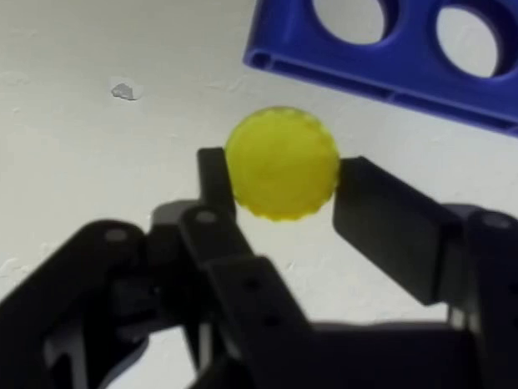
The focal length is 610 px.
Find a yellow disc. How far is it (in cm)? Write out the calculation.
Position in the image: (279, 143)
Edge pixels: (272, 108), (295, 217)
Span in the image = √((295 − 272)² + (217 − 108)²) = 111 px
Actual span ≈ 2.9 cm
Distance from the camera = focal length × actual span / span in the image = 610 × 2.9 / 111 = 15.9 cm
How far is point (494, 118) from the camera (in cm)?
17.3
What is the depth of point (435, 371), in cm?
8.6
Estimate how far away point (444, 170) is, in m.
0.357
